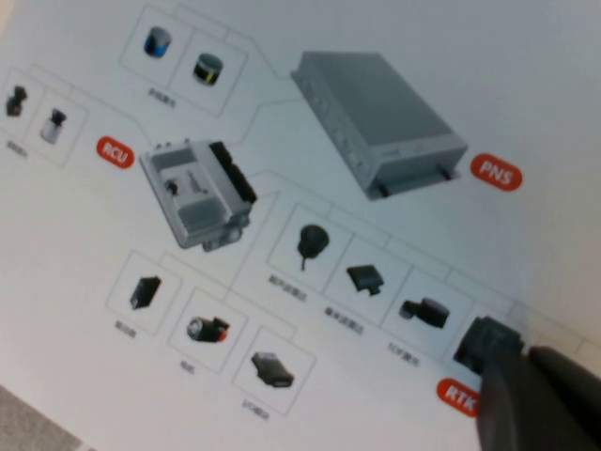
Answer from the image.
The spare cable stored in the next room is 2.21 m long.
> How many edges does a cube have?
A cube has 12 edges.
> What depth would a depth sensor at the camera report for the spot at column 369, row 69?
131 millimetres
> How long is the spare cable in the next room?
The spare cable is 2.21 m long.
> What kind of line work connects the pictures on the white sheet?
Thin grey lines link the pictured devices to one another.
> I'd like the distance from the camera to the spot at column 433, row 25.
129 millimetres
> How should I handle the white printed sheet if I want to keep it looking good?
Hold it by its edges with clean hands so that the printed pictures don't get smudged or creased.
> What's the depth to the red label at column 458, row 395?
126 millimetres
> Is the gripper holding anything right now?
No, the dark gripper at the lower right doesn't appear to be holding anything.
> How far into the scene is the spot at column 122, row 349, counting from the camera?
145 millimetres
